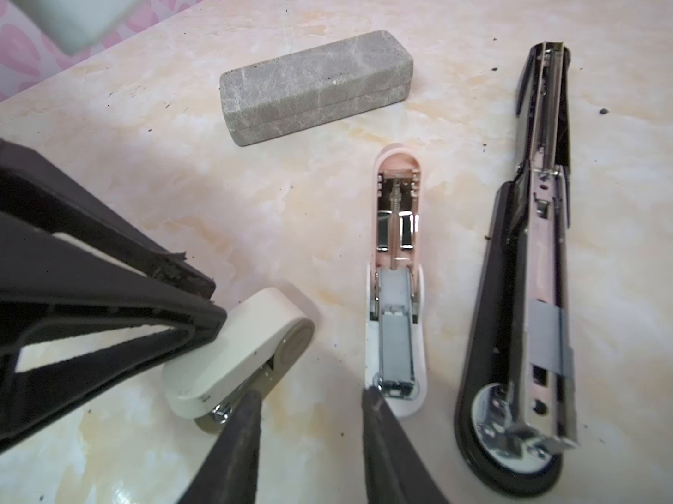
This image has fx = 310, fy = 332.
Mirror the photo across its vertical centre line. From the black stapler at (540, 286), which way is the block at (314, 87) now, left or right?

right

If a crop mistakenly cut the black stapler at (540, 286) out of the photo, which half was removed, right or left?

right

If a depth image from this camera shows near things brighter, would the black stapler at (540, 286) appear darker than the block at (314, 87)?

no

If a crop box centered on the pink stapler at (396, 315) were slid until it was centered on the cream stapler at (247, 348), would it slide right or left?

left

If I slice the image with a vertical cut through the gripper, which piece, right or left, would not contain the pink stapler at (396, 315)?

left

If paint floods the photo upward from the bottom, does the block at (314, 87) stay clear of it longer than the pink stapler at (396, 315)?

yes

